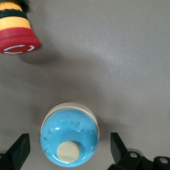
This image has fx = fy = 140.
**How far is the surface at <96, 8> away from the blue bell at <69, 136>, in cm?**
12.5cm

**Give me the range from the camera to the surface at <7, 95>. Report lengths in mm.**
147mm

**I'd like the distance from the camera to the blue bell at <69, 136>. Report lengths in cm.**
12.1cm

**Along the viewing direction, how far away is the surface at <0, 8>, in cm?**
10.7cm

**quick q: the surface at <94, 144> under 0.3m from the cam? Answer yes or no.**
Yes

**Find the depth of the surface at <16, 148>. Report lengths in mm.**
116mm

